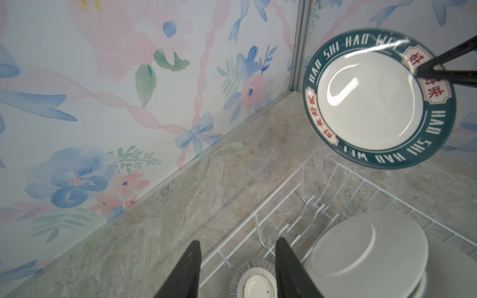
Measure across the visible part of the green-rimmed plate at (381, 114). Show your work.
Physical size ~ 20.3 cm
Edge pixels: (338, 35), (419, 162)
Size in the image = sqrt((419 - 338)**2 + (162 - 35)**2) = 151 px
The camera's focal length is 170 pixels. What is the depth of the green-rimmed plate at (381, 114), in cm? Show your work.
Depth = focal length * physical size / size in the image = 170 * 20.3 / 151 = 22.9 cm
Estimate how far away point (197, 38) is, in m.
0.414
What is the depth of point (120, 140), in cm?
40.3
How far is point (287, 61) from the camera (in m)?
0.685
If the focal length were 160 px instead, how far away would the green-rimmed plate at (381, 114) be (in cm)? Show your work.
Depth = focal length * physical size / size in the image = 160 * 20.3 / 151 = 21.5 cm
